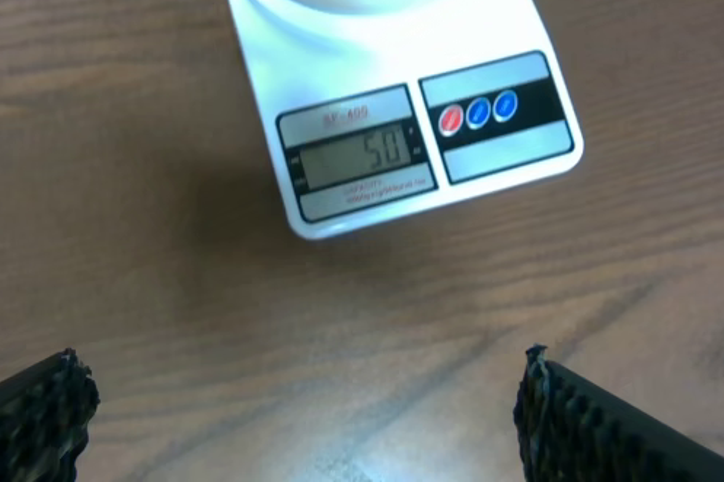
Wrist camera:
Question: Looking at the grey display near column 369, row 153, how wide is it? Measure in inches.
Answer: 0.8 inches

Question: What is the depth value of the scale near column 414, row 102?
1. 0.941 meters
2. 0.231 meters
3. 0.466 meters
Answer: 2

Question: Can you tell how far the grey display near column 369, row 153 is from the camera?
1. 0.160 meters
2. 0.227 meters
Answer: 2

